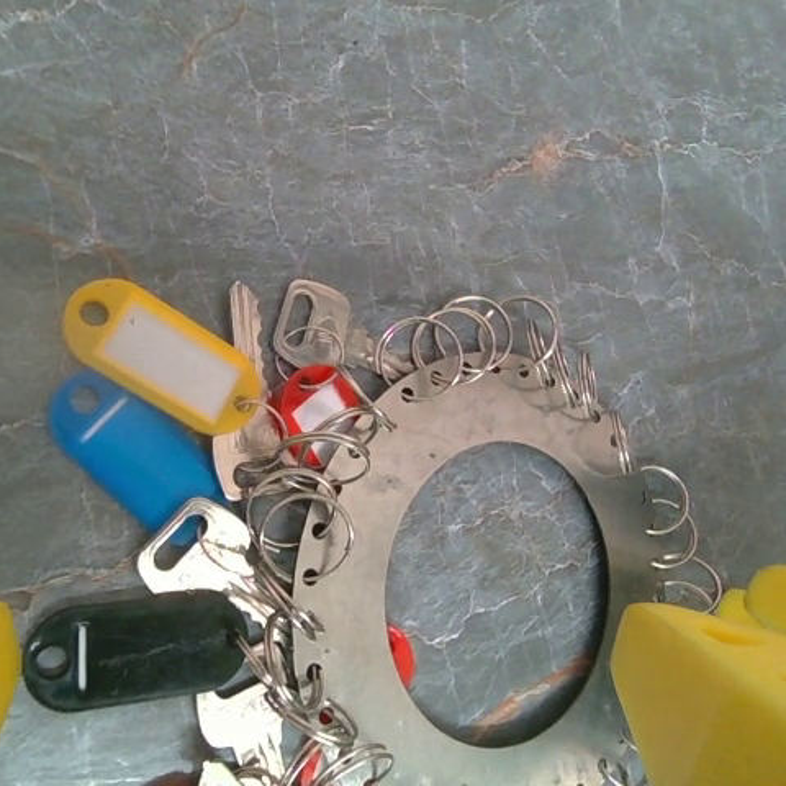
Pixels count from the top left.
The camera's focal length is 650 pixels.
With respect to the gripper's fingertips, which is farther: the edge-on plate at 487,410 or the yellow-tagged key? edge-on plate
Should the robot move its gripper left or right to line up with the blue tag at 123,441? left
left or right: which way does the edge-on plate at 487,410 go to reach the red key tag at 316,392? left
